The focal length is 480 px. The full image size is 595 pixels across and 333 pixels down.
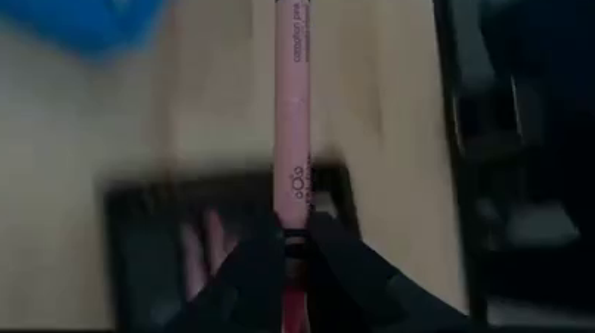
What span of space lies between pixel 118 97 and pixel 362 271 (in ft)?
0.62

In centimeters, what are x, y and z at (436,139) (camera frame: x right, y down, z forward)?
(9.3, -1.9, 33.6)

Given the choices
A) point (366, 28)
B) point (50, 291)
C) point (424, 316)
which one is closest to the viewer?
point (424, 316)

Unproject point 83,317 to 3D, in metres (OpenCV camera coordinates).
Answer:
(-0.095, 0.067, 0.204)

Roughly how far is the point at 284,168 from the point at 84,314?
15.2 centimetres

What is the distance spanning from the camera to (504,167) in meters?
0.32

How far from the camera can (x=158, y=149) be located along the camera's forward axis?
0.23 meters

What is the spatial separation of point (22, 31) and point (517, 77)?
0.29 m

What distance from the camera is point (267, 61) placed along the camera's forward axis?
27.9 cm

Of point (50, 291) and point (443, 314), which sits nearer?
point (443, 314)

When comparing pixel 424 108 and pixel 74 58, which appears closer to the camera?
pixel 74 58

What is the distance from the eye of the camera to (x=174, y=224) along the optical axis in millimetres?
220

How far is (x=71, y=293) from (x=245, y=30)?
16.9 centimetres

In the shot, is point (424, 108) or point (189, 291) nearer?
point (189, 291)

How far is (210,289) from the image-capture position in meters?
0.07

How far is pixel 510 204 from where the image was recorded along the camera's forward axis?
12.62 inches

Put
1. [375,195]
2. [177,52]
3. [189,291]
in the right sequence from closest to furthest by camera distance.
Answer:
[189,291] < [177,52] < [375,195]

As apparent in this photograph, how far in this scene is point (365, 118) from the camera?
30.8 cm

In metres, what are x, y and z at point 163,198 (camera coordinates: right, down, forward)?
(-0.062, 0.015, 0.215)

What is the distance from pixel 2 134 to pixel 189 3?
0.397 feet

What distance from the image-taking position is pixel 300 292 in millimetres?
96

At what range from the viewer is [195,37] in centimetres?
25.8

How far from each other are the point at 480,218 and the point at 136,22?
256mm
